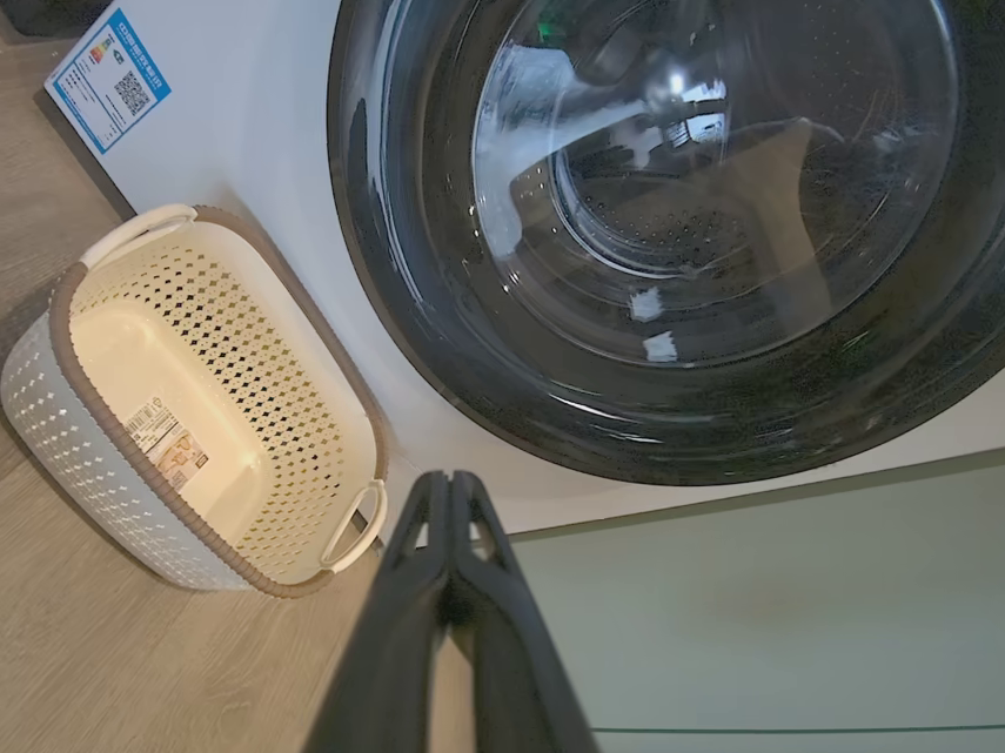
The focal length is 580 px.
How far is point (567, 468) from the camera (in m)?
0.560
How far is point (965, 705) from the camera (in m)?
0.582
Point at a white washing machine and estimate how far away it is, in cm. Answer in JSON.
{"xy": [722, 243], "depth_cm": 40.9}
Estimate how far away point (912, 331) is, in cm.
36.7
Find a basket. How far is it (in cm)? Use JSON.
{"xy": [185, 394], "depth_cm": 56.2}
